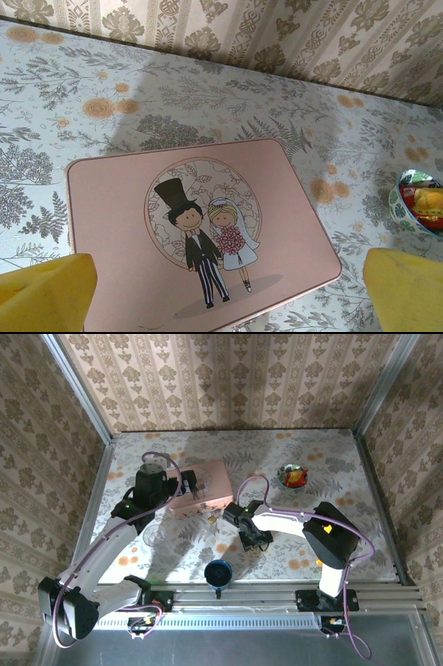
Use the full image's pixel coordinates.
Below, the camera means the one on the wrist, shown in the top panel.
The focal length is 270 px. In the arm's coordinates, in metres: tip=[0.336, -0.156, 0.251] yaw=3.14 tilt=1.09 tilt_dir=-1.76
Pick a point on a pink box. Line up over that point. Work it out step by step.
Pink box: pixel (125, 229)
Going straight down, the gripper lands at: (166, 314)
Error right in the picture ≈ -0.043 m
Error up in the picture ≈ 0.064 m
Picture right, in the arm's axes = (cos(yaw), sin(yaw)) = (cos(3.14), sin(3.14)) = (-1.000, 0.002)
Picture up, in the arm's axes = (-sin(yaw), cos(yaw)) = (-0.002, -1.000)
Move = error right × picture right + error up × picture up = -0.043 × (-1.000, 0.002) + 0.064 × (-0.002, -1.000) = (0.043, -0.064) m
Target = tip + move = (0.336, -0.156) + (0.043, -0.064) = (0.379, -0.220) m
Distance to move = √(0.043² + (-0.064)²) = 0.077 m
Lined up already (within 0.02 m)? 0.077 ≥ 0.02, so no
